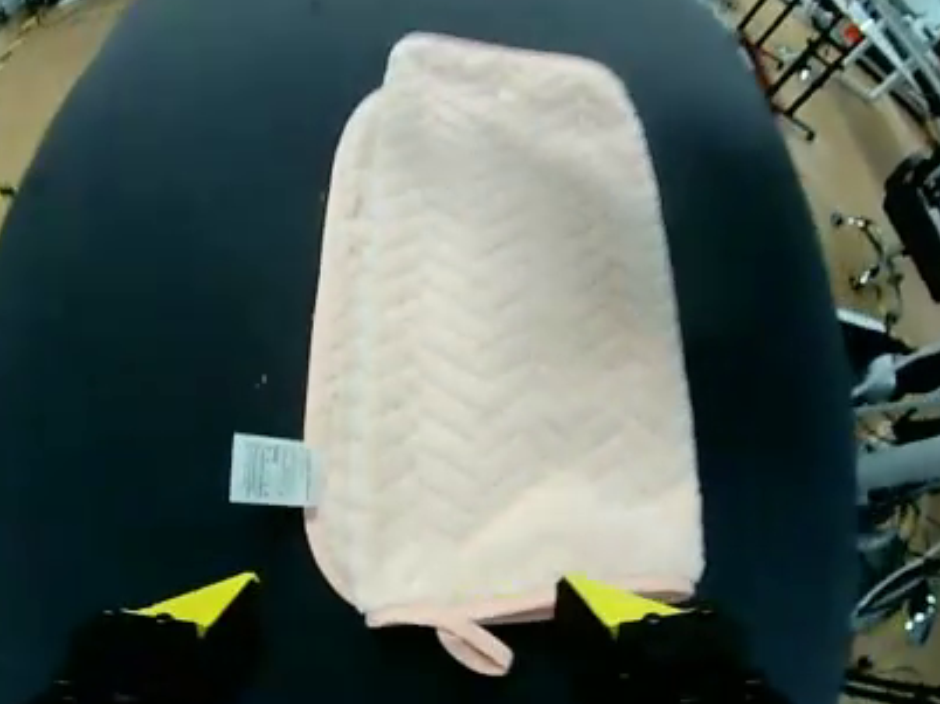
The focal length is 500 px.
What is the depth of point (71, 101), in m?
0.271
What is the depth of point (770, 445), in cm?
26.6
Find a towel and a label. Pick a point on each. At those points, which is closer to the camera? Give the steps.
Towel: pixel (499, 328), depth ≈ 24.3 cm
Label: pixel (267, 473), depth ≈ 21.9 cm
Depths: 21.9 < 24.3
Closer: label
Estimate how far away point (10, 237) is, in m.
0.242
